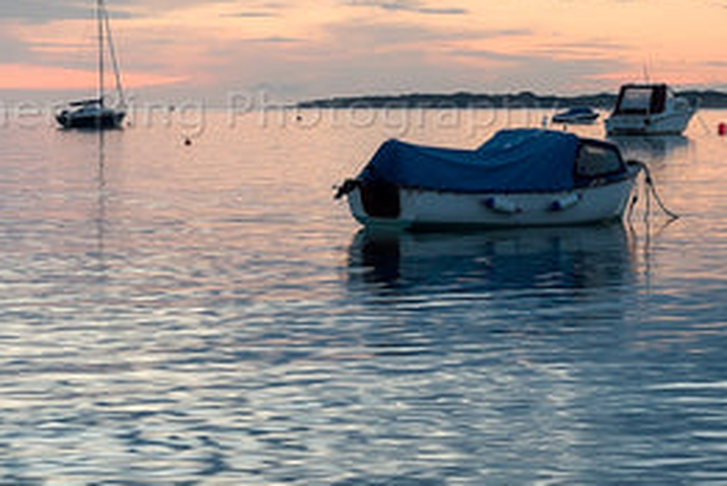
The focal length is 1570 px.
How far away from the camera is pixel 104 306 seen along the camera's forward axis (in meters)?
34.3

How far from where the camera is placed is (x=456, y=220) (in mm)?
51778

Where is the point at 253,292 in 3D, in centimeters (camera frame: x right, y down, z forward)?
(-260, 118, 3723)

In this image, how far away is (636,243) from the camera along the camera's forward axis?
51.5 metres

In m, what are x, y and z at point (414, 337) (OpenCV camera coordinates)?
(0.95, 1.78, 30.01)

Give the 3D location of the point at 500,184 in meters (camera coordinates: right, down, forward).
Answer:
(4.42, -1.90, 51.40)

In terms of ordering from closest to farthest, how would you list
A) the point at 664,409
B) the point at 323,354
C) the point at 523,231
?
1. the point at 664,409
2. the point at 323,354
3. the point at 523,231

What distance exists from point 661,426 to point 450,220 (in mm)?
30582

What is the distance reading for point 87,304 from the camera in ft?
114

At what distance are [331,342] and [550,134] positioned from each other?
25943mm

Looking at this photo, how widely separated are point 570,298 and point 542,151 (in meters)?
16.2

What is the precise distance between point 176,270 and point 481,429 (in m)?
22.3

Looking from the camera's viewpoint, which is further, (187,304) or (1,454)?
(187,304)

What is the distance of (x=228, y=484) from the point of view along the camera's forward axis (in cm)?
1743

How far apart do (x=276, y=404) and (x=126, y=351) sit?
19.8 feet

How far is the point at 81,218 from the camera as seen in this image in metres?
61.6

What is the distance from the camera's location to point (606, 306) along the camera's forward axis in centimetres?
3518

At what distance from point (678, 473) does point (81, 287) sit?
72.9 feet

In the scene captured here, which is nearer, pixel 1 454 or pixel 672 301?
pixel 1 454

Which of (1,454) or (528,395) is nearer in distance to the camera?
(1,454)

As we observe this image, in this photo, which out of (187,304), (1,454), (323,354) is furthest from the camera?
(187,304)

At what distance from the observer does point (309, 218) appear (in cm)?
6254

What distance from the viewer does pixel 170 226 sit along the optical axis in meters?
57.9
